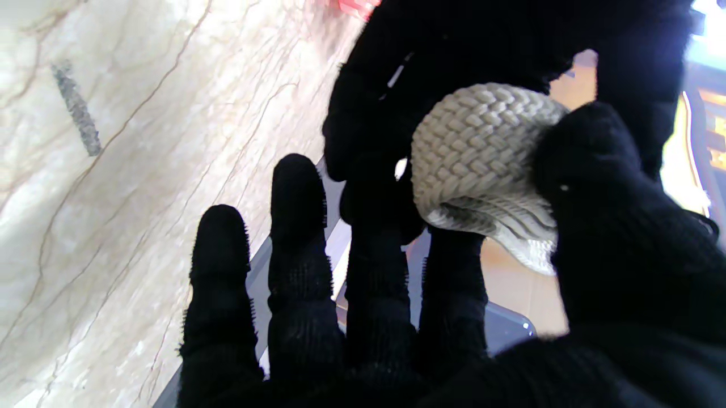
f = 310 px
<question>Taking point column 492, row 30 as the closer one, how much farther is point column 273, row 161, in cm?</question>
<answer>26.9 cm</answer>
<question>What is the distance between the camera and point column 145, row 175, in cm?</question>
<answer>20.8 cm</answer>
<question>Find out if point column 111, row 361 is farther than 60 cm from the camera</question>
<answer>no</answer>
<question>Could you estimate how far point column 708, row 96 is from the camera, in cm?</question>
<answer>68.5 cm</answer>
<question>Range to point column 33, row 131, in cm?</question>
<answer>13.6 cm</answer>
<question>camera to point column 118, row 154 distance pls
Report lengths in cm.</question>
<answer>18.1 cm</answer>
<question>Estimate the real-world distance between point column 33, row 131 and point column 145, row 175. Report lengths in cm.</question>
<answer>7.3 cm</answer>
